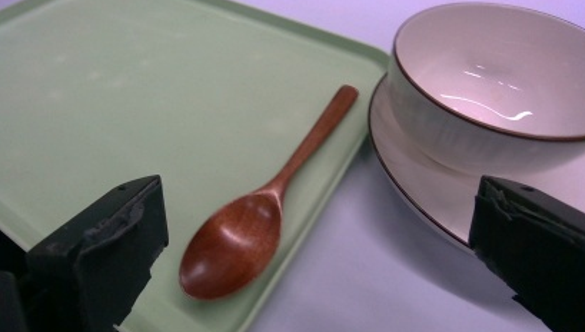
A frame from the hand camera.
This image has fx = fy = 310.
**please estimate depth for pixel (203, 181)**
It's 20.1 centimetres away.

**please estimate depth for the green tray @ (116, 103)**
It's 24.3 centimetres away.

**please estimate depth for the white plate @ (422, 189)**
It's 19.4 centimetres away.

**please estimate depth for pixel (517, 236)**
It's 7.3 centimetres away.

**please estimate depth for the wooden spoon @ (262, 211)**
It's 17.6 centimetres away.

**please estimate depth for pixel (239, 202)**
It's 18.0 centimetres away.

